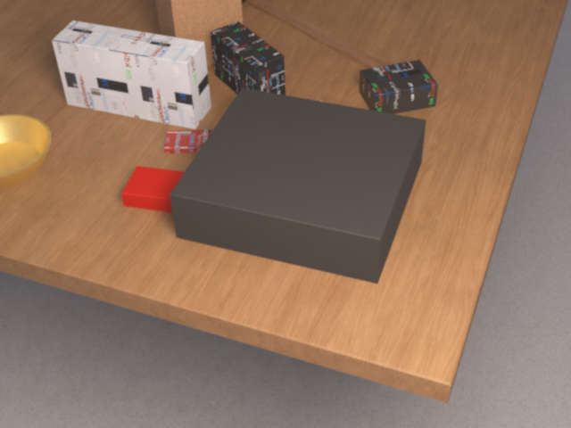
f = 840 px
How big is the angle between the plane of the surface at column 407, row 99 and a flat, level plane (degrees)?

90 deg

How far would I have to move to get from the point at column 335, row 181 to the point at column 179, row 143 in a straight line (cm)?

23.3 cm

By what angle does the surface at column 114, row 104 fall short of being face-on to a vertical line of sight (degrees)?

90 deg

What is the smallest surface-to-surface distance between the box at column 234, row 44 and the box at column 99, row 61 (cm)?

4.1 cm

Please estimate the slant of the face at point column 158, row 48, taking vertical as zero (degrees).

90 deg

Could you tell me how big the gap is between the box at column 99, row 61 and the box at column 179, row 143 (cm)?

1.1 cm

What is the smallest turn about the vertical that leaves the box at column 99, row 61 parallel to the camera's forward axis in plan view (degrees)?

69 deg

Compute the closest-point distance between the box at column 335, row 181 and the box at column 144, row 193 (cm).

1.2 cm

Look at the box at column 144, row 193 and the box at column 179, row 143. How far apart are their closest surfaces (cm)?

5.0 cm

